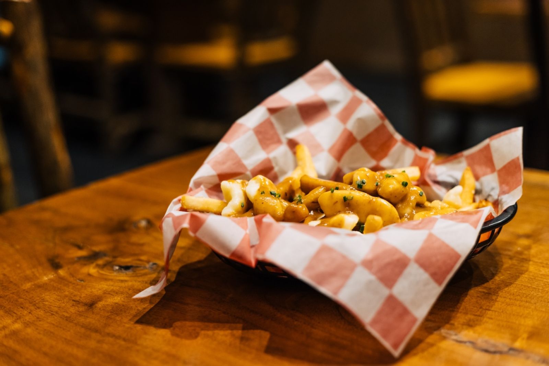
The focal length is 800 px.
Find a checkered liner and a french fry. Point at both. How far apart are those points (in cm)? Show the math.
Checkered liner: pixel (346, 256), depth ≈ 56.9 cm
French fry: pixel (358, 205), depth ≈ 62.8 cm
Difference in the image plane ≈ 3.7 cm
Depth difference = 62.8 - 56.9 = 5.9 cm
Distance = √(difference in the image plane² + depth difference²) = √(3.7² + 5.9²) = 7.0 cm
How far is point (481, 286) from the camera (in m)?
0.65
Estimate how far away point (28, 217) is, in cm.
83.5
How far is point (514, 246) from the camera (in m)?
0.73
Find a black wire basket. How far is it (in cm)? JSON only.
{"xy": [479, 247], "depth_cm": 62.9}
